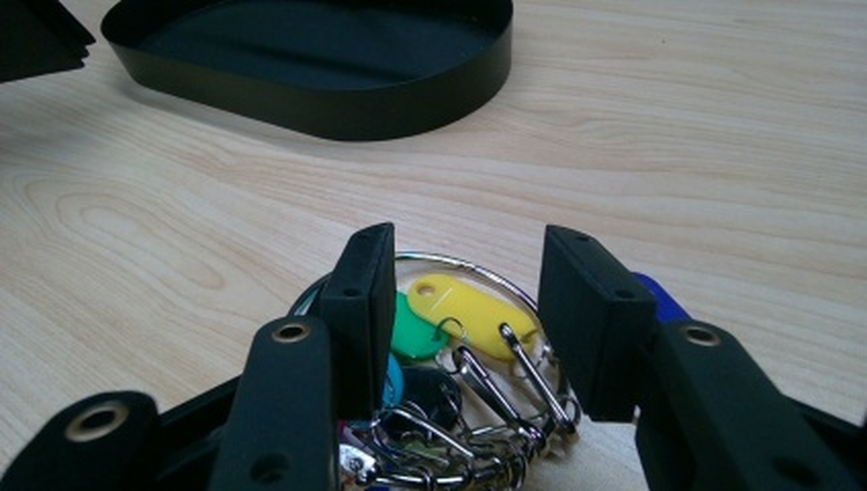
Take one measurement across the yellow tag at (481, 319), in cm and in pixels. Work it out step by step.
Real size ≈ 4.7 cm
Endpoints: (412, 285), (530, 344)
Apparent size = sqrt((530 - 412)^2 + (344 - 285)^2) = 132 px
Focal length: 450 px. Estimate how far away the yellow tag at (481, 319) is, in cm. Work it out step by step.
Depth = focal length * real size / apparent size = 450 * 4.7 / 132 = 16.0 cm
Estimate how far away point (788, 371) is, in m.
0.135
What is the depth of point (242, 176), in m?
0.222
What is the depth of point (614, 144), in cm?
21.1
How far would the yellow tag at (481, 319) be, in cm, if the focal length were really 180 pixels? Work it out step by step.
Depth = focal length * real size / apparent size = 180 * 4.7 / 132 = 6.4 cm
